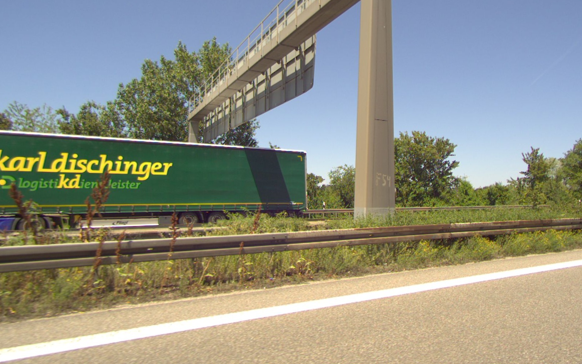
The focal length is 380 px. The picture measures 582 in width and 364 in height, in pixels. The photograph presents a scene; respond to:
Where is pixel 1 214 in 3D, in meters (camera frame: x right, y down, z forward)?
(-11.32, 1.23, 15.18)

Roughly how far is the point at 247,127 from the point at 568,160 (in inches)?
1938

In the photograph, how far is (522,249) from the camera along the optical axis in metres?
8.98

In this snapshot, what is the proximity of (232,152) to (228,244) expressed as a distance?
14.0 m

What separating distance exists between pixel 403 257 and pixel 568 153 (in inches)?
2497

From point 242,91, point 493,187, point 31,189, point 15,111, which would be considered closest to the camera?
point 31,189

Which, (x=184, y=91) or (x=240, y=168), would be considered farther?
(x=184, y=91)

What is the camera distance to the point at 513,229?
30.7 ft

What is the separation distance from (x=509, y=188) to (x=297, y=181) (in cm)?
4021

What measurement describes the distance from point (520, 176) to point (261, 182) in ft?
170

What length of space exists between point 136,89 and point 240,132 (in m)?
9.00

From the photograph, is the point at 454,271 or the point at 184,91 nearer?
the point at 454,271

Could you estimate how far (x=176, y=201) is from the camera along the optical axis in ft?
59.5

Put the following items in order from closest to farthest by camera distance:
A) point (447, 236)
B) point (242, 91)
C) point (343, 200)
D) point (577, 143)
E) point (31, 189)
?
point (447, 236) < point (31, 189) < point (242, 91) < point (343, 200) < point (577, 143)

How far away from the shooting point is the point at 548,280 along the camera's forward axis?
234 inches

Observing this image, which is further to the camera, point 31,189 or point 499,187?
point 499,187

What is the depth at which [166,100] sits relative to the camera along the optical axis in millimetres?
28772

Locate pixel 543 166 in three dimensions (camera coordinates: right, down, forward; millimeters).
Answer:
(36300, -2138, 53746)

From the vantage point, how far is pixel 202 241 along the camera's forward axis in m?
5.79

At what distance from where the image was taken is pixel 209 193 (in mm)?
18913

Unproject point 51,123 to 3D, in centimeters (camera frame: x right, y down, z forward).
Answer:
(-1812, -422, 2923)

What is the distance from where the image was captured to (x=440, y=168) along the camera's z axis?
42.0m

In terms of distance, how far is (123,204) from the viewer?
1705 centimetres
